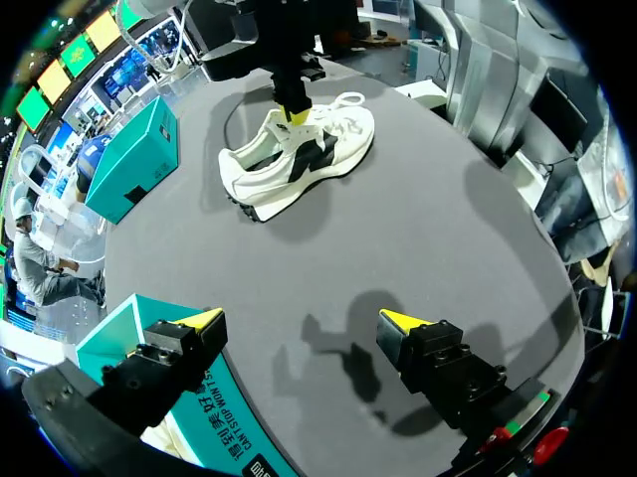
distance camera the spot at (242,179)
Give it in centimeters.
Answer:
The camera is 27 centimeters from the spot at (242,179).
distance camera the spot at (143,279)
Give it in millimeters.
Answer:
About 347 millimeters.
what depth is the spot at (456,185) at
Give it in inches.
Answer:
Close to 12 inches.
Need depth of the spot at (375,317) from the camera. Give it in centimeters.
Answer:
It's roughly 25 centimeters from the lens.
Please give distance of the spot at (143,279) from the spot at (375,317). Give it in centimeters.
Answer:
Roughly 46 centimeters in a straight line.
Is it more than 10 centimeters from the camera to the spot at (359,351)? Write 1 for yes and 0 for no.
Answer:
1
